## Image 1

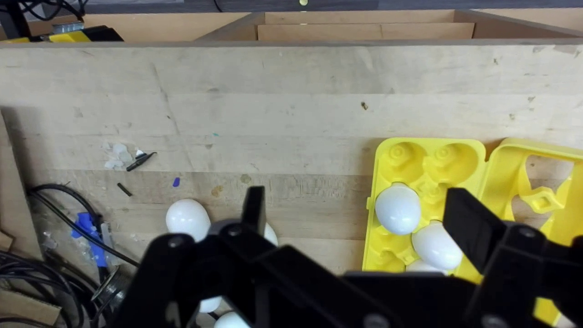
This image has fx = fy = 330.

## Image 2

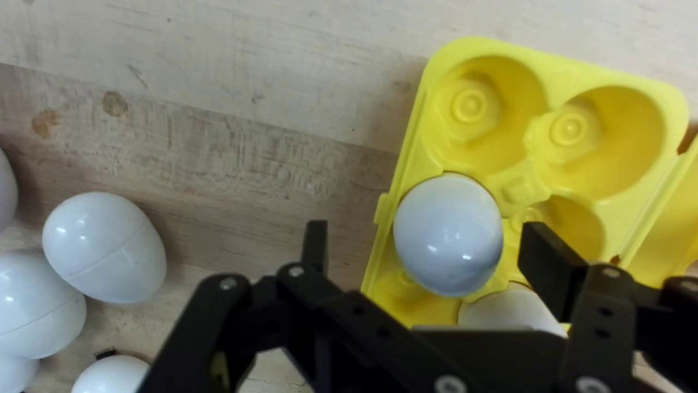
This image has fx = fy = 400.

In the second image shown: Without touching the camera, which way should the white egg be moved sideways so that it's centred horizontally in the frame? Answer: right
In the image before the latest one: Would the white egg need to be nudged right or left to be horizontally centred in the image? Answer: left
